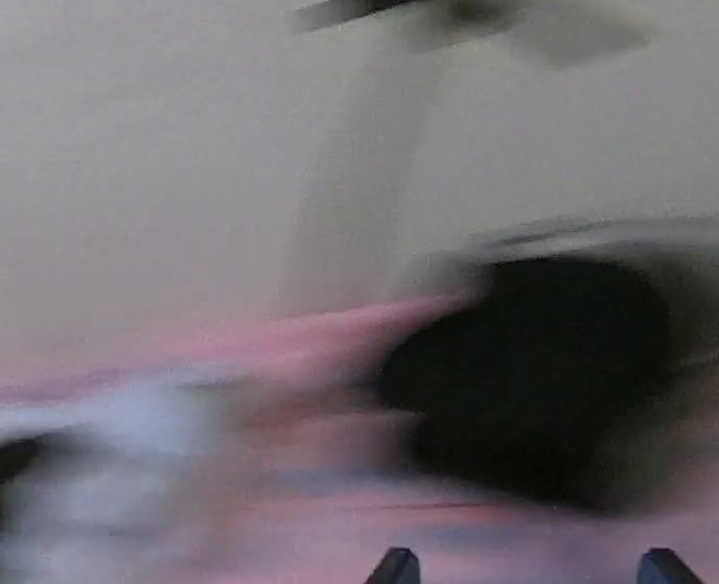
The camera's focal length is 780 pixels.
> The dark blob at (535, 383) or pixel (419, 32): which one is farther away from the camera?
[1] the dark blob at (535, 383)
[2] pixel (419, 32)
2
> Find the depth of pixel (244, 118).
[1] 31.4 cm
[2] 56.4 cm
2
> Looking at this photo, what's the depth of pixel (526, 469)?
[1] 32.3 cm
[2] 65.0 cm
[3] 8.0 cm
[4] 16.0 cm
1
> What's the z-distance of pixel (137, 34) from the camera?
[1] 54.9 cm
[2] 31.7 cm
1
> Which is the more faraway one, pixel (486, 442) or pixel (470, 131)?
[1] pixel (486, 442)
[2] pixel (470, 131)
2
